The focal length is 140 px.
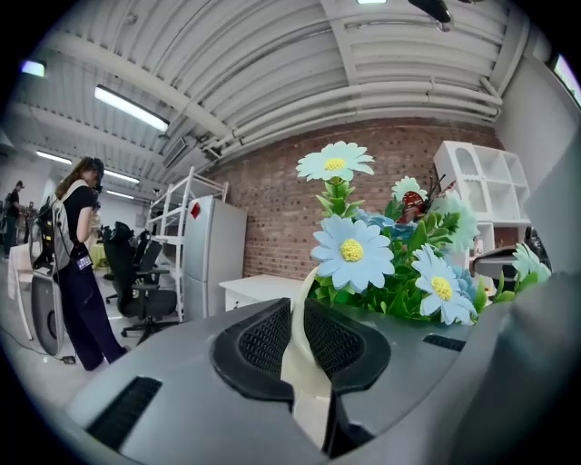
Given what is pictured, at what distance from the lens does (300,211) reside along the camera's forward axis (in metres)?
1.45

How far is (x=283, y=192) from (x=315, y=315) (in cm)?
157.0

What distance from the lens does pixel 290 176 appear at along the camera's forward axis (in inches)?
60.96

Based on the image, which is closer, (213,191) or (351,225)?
(351,225)

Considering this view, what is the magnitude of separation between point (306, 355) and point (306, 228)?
132.3cm

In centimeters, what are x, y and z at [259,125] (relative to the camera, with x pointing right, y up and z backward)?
(-41.5, 130.2, -140.9)

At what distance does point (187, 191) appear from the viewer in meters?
1.43

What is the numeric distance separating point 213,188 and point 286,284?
5.620 feet

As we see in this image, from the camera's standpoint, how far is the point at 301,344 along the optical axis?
8.7 centimetres

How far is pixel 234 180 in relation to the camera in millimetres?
2005

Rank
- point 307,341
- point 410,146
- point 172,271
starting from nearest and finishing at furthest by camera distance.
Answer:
point 307,341
point 410,146
point 172,271

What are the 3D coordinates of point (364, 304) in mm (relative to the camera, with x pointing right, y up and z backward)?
(61, -62, -103)

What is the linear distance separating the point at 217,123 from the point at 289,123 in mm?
1146

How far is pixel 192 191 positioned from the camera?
1785 mm

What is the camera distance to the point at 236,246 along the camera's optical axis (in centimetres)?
153.3

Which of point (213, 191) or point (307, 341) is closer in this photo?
point (307, 341)

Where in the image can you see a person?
[78, 264]

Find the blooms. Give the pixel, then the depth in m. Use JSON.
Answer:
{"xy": [363, 254], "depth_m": 0.098}

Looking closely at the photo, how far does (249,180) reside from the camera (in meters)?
1.85
